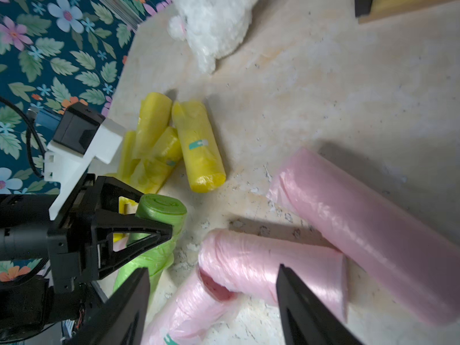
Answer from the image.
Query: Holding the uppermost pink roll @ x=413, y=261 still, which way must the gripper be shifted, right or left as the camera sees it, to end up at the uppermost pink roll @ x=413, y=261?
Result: right
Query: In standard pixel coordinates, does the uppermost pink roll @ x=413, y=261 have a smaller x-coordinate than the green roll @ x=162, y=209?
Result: no
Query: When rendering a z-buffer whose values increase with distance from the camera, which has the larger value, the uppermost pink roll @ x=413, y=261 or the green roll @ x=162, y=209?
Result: the green roll
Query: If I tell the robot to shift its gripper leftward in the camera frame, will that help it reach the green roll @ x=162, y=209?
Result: yes
